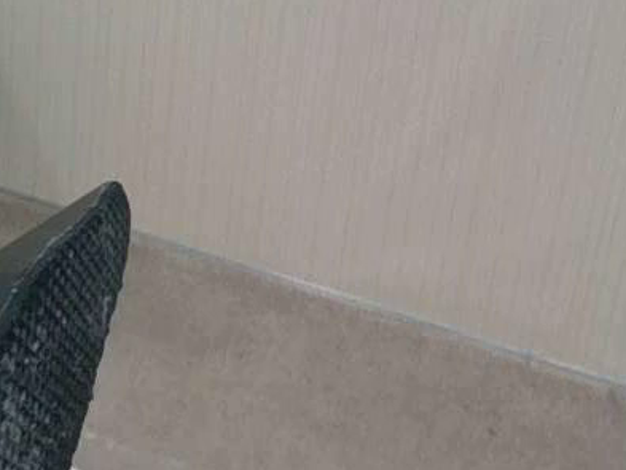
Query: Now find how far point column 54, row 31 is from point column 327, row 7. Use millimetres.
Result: 453 millimetres
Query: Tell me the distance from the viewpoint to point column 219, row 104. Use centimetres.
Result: 124.2 centimetres
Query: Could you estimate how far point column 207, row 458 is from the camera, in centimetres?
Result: 93.0 centimetres
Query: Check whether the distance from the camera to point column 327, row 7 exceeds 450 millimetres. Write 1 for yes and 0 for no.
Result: 1
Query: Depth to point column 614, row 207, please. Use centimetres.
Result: 112.4 centimetres
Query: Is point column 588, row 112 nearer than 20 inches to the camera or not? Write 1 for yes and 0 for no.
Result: 0
